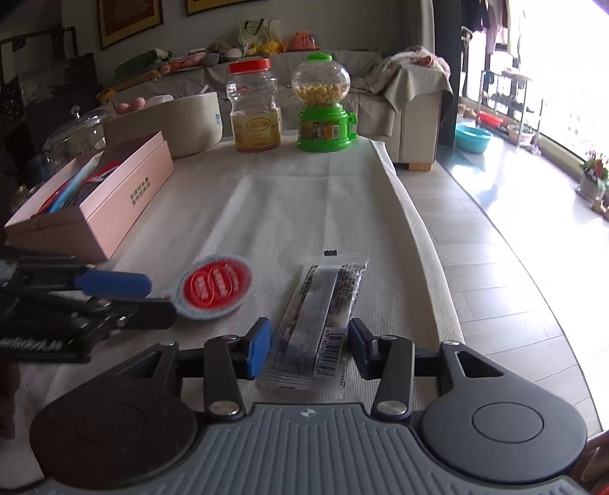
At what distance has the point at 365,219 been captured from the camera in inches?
10.18

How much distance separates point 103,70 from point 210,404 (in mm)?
3026

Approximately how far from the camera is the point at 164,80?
1679 mm

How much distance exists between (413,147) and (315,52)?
101.9 centimetres

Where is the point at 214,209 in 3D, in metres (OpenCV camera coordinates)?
(-0.101, -0.052, 0.292)

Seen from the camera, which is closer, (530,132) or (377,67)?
(377,67)

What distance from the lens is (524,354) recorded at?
64.7 cm

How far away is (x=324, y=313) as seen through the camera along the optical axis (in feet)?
0.55

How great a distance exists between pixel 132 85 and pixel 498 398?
263.5cm

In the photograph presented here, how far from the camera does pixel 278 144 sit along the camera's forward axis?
0.43 metres

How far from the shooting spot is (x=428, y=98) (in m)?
1.28

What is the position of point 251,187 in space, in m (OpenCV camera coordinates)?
(-0.067, -0.084, 0.323)

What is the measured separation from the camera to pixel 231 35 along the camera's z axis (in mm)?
1650

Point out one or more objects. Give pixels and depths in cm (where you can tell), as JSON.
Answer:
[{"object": "barcode", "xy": [329, 352], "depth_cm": 14.8}, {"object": "green candy dispenser", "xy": [324, 107], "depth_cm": 37.3}, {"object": "pink open box", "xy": [114, 206], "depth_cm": 24.9}, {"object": "cream bowl", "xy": [190, 122], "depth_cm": 39.7}, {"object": "red-lidded jar", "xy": [255, 107], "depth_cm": 38.3}, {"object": "glass jar", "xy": [76, 133]}]

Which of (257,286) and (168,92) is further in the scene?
(168,92)

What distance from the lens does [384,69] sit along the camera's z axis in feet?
4.22

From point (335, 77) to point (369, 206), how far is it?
21.7cm

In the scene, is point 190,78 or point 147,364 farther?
point 190,78
